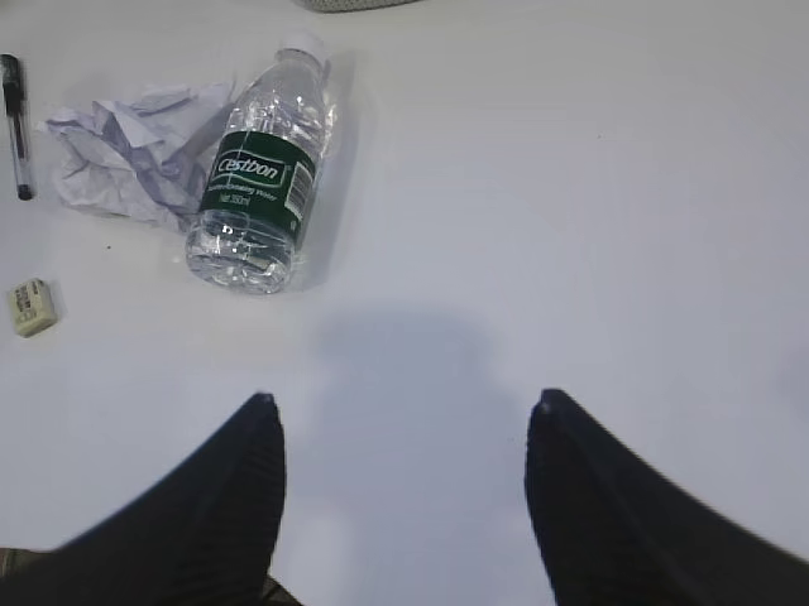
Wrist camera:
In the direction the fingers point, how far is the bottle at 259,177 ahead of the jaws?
24.6 centimeters
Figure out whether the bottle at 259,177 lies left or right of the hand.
Left
